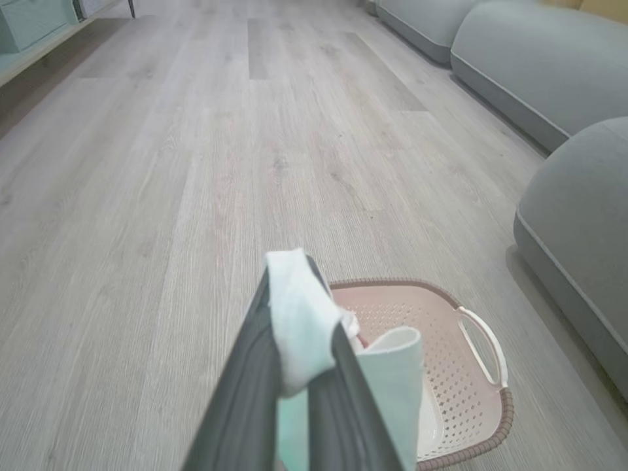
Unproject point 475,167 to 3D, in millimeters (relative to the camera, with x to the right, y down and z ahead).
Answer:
(528, -223, 1053)

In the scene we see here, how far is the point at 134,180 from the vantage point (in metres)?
0.86

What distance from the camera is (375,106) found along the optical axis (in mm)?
1340

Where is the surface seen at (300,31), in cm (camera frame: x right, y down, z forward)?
(-9.7, -141.0, 213.2)

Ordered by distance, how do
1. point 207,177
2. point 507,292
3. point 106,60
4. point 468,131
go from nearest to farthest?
1. point 507,292
2. point 207,177
3. point 468,131
4. point 106,60

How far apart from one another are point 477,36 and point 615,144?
1.21 meters

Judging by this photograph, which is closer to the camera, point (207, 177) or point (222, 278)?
point (222, 278)

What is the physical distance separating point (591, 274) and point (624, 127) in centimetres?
25.2

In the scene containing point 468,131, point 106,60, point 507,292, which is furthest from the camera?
point 106,60

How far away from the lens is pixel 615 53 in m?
0.91

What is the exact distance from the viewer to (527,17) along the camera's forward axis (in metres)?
1.20

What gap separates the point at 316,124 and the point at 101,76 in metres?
1.03

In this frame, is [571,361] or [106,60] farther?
[106,60]

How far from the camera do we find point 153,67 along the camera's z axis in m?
1.46

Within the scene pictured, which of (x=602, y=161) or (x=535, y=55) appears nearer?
(x=602, y=161)

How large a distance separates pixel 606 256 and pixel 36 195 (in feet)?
4.06

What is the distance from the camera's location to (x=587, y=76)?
0.94m

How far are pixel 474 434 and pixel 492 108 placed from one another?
1435 mm

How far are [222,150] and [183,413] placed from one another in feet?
2.51

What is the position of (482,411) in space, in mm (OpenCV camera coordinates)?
(214, 224, 414)

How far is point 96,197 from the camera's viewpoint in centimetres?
80.2

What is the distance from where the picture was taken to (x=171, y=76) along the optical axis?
55.16 inches

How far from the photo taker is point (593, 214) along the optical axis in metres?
0.54
